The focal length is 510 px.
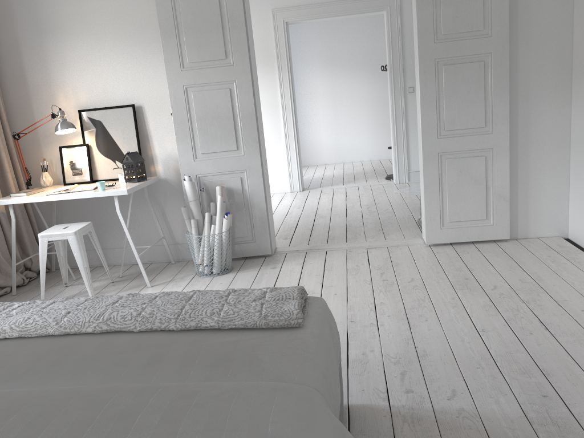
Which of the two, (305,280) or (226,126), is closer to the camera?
(305,280)

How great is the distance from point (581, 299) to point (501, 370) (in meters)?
0.99

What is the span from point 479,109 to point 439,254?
1.16m

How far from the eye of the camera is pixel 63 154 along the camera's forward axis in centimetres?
430

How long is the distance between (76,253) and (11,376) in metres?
2.26

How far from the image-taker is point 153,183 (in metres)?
4.38

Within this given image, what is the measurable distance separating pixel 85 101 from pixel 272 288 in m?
3.12

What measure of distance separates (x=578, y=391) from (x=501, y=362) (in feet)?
1.14

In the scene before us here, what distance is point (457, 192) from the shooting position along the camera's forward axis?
406 cm

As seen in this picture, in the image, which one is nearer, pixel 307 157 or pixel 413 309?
pixel 413 309

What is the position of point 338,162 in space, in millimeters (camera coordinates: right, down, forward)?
(916, -1084, 9969)

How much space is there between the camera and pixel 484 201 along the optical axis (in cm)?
406

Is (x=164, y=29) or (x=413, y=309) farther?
(x=164, y=29)

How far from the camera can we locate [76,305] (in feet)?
6.36

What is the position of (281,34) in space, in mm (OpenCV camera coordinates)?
(-143, -2480, 6865)

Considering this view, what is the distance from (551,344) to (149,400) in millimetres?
2047

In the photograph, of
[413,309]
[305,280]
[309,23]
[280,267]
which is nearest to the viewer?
[413,309]

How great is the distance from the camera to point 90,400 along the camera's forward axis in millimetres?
1273

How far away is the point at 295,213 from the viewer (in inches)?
235

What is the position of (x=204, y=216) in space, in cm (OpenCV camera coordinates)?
(-72, -1, 417)

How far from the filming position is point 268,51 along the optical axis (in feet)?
22.8

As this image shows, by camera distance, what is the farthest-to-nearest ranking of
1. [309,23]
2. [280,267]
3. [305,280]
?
[309,23] → [280,267] → [305,280]

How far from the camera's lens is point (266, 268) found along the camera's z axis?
406 centimetres
